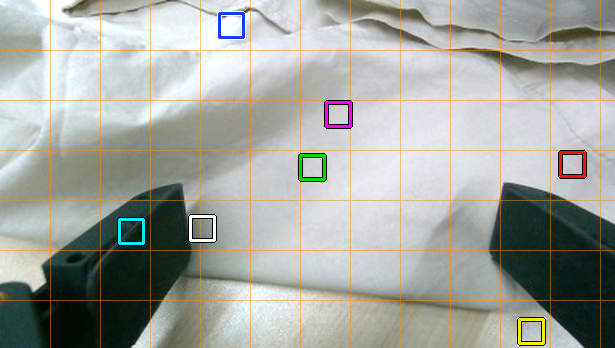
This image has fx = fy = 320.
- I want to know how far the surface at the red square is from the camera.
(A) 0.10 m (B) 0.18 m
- (A) 0.10 m
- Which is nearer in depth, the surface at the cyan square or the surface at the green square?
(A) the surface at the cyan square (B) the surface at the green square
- (A) the surface at the cyan square
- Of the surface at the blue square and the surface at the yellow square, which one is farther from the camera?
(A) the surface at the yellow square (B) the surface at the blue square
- (B) the surface at the blue square
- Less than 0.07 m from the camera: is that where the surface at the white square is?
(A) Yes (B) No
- (B) No
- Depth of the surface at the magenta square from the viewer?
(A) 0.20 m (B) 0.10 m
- (B) 0.10 m
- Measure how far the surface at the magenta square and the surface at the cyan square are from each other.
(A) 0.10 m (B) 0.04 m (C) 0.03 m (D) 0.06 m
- (D) 0.06 m
